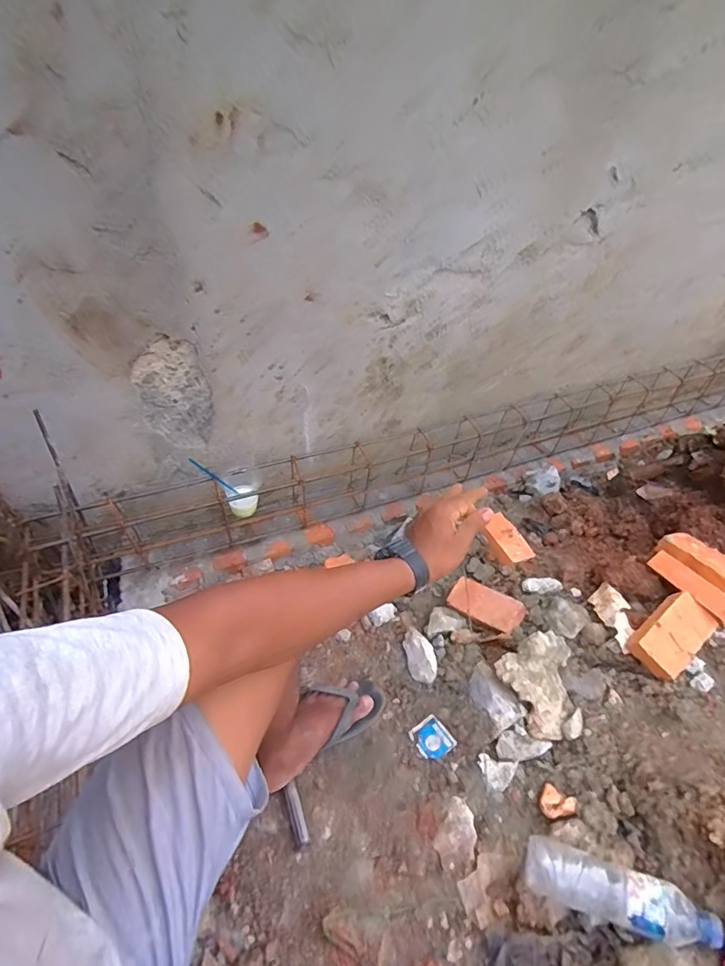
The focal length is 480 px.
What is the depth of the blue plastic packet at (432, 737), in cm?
82.6
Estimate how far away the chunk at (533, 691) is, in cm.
81.4
